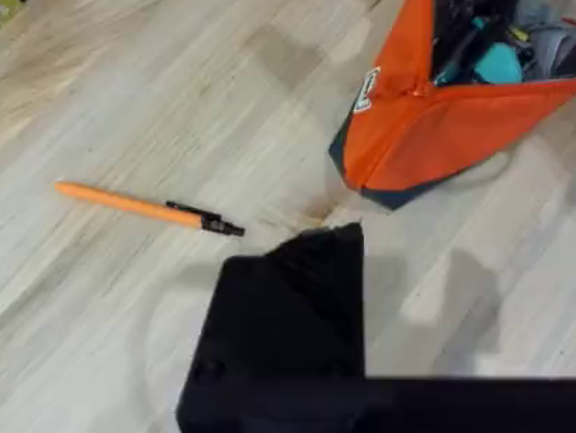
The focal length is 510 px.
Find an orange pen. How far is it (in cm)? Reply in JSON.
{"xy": [177, 214], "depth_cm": 39.3}
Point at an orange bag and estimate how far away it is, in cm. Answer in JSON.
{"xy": [420, 130], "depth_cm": 34.8}
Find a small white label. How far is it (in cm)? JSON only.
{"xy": [364, 103], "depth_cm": 38.7}
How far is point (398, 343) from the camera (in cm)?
40.2
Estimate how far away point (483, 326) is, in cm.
41.3
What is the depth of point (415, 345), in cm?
40.4
